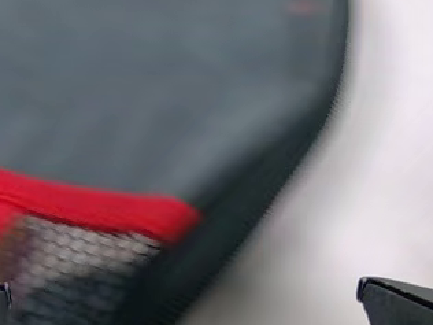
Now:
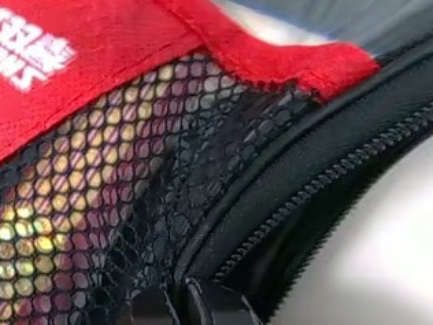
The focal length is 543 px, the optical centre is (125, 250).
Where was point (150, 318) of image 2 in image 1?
on the gripper
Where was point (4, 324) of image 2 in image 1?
out of view
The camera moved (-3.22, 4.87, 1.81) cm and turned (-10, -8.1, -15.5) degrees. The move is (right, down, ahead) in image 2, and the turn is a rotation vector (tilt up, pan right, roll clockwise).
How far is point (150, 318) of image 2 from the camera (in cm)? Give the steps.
Match in image 1: it moves with the camera, so can't triangulate
Estimated depth ≈ 8.0 cm
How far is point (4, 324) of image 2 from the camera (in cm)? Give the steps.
Match in image 1: out of view, so can't triangulate
Estimated depth ≈ 11.1 cm
